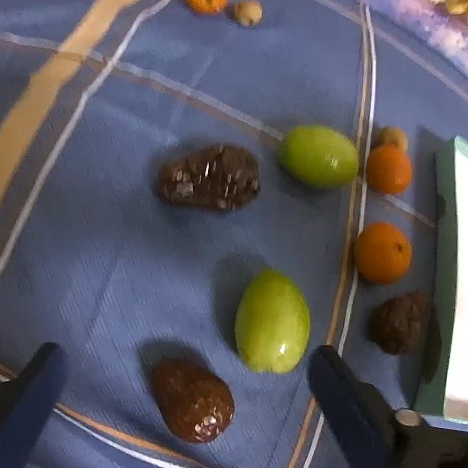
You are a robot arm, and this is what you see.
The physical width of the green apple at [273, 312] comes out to 36 mm.
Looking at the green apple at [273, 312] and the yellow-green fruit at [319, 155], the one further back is the yellow-green fruit.
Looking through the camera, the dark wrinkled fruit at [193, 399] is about 136 mm away.
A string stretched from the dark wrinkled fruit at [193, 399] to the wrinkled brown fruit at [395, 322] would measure 123 mm.
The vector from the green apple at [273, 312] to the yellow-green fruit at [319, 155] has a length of 95 mm.
